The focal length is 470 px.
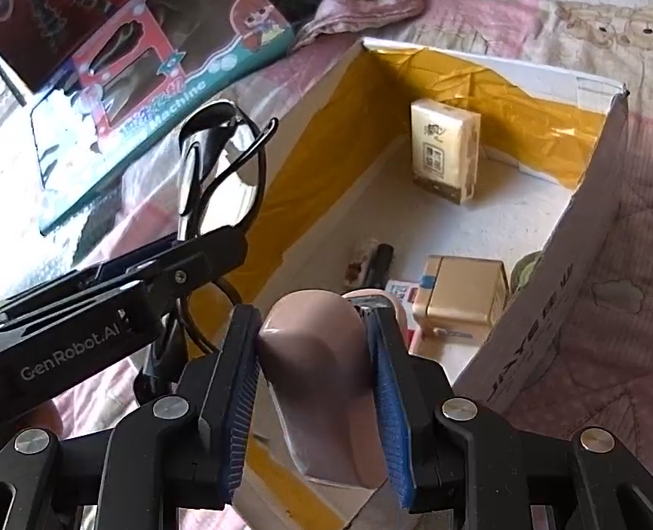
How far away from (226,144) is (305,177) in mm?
186

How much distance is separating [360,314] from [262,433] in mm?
261

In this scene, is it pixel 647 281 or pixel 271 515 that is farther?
pixel 647 281

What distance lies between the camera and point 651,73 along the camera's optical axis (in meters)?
0.34

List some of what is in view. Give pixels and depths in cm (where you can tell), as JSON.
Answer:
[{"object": "glasses", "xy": [203, 153]}, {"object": "box", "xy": [580, 243], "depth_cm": 23.0}, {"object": "gold carton", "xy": [463, 292], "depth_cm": 28.6}, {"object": "tissue pack", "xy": [444, 160], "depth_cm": 35.2}, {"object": "marker", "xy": [380, 262], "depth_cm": 37.2}, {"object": "pink stapler", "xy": [323, 394], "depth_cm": 11.1}]

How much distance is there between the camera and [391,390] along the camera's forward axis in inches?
3.64

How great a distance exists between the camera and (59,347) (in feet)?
0.37

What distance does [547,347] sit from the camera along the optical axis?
0.911 feet

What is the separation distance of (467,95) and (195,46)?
43.4 centimetres

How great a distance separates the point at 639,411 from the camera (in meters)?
0.23

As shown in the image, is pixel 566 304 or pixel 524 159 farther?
pixel 524 159

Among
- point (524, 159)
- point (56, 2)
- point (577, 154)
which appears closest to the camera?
point (577, 154)

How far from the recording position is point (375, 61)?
36.5 cm

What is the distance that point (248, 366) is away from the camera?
10.1 centimetres

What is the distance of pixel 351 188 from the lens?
1.381 feet

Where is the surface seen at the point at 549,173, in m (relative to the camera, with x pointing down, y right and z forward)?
(-0.068, 0.179, 0.337)

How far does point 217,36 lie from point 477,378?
569 millimetres

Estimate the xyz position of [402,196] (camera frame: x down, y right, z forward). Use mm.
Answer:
(-60, 67, 403)
